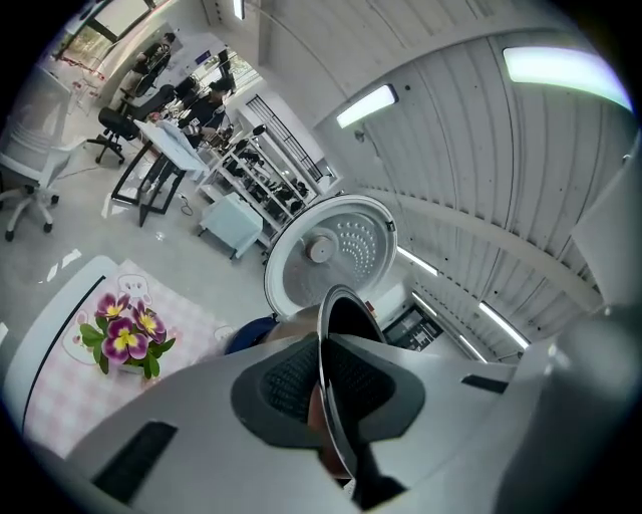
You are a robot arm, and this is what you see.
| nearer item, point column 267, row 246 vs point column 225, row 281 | point column 225, row 281 |
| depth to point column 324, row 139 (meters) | 2.96 |
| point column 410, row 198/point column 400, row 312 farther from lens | point column 400, row 312 |
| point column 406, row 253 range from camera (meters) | 3.22 |
